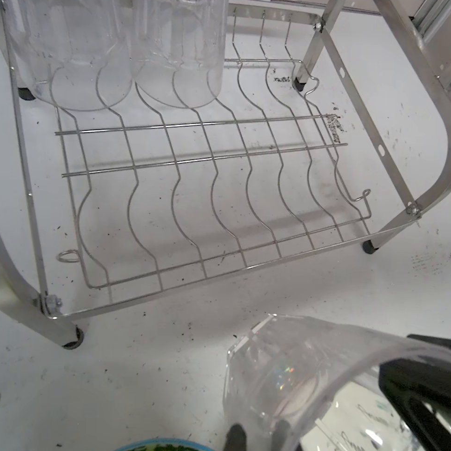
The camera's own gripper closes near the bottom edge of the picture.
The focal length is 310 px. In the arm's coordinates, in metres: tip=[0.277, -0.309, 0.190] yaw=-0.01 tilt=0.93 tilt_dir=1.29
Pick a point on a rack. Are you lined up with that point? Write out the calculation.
Rack: at (242, 171)
Spot straight below the gripper: (258, 440)
Offset right in the picture ≈ 0.044 m (measured parallel to the ground, though from here the point appears left of the landing spot)
Offset up in the picture ≈ 0.231 m
Picture right, in the arm's axes = (cos(yaw), sin(yaw)) = (cos(-0.01), sin(-0.01)) = (1.000, -0.010)
Picture up, in the arm's axes = (-sin(yaw), cos(yaw)) = (0.010, 1.000)
Move = offset right * picture right + offset up * picture up = 0.044 * (1.000, -0.010) + 0.231 * (0.010, 1.000) = (0.046, 0.231) m
Target = tip + move = (0.277, -0.309) + (0.046, 0.231) = (0.323, -0.078) m
Length of the move = sqrt(0.046^2 + 0.231^2) = 0.236 m
Lined up (within 0.02 m)? 0.236 >= 0.02, so no
